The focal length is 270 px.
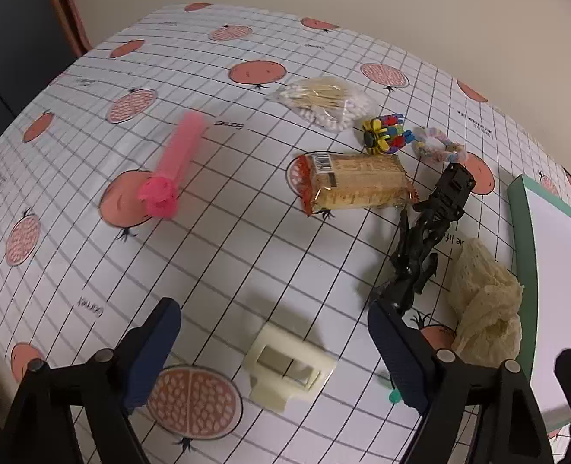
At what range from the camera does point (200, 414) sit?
0.150 m

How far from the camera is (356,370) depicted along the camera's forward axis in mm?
169

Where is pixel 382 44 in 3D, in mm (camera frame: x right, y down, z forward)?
(170, -320, 349)

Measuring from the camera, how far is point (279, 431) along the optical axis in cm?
14.8

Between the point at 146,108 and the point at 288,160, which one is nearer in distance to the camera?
the point at 288,160

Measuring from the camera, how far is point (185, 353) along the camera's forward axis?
0.167m

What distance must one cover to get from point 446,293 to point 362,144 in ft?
0.536

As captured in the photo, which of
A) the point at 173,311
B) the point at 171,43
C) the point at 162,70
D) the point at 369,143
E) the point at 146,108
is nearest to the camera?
the point at 173,311

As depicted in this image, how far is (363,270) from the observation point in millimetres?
199

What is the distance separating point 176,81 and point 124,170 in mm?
148

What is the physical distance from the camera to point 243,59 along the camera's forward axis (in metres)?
0.307

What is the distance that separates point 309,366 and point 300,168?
16.4cm

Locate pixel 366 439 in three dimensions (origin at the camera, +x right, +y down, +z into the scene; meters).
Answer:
(0.062, 0.153, 0.146)

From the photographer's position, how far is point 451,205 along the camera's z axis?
0.200 m

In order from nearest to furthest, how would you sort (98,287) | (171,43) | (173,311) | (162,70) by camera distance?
(173,311) < (98,287) < (162,70) < (171,43)

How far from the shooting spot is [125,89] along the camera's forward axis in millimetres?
282

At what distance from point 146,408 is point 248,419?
7.8 centimetres

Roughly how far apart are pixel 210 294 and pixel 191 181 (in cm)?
10.3

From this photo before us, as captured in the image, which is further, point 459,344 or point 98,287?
point 98,287

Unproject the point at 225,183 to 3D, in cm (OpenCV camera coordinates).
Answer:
(-5.2, -4.2, 22.4)

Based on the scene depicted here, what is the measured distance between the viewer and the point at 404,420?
152mm

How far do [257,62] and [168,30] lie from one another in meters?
0.249

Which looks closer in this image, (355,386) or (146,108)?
(355,386)
